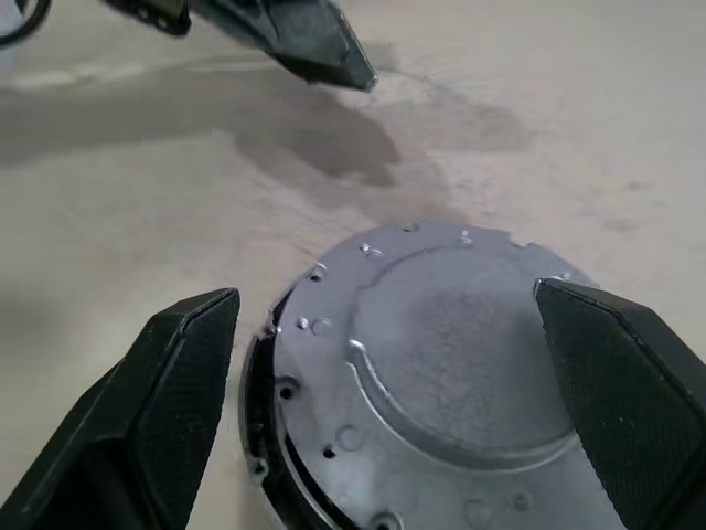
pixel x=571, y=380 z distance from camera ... 81 millimeters
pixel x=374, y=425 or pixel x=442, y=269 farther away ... Pixel x=442, y=269
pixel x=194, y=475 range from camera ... 70 millimeters
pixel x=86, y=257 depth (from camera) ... 157 millimeters
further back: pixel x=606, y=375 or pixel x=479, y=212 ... Pixel x=479, y=212
